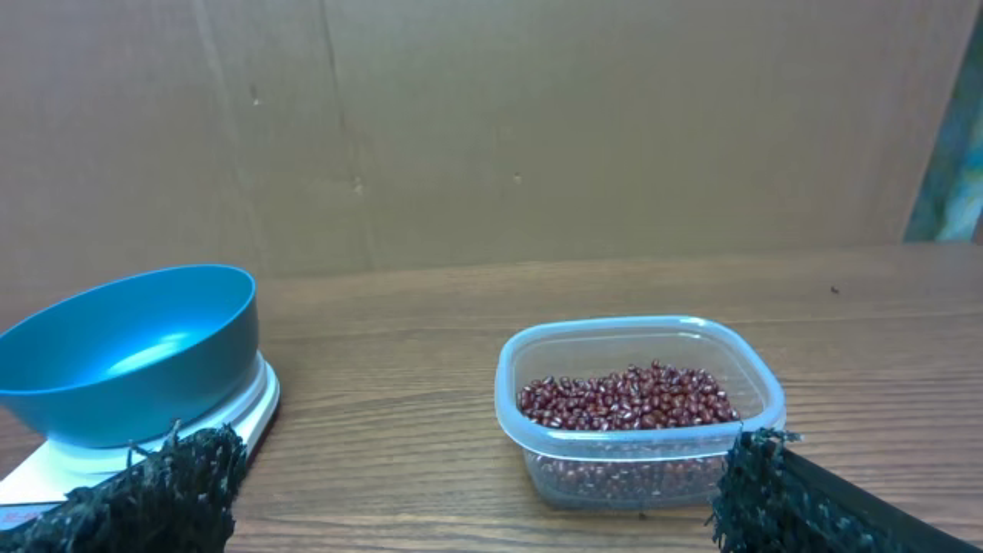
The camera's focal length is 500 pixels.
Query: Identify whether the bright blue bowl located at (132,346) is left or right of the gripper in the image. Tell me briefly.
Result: Left!
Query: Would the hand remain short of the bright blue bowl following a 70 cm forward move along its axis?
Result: No
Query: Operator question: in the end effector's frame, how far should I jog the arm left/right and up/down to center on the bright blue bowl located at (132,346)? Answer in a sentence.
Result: The gripper should go 29.5 cm left and 15.3 cm down.
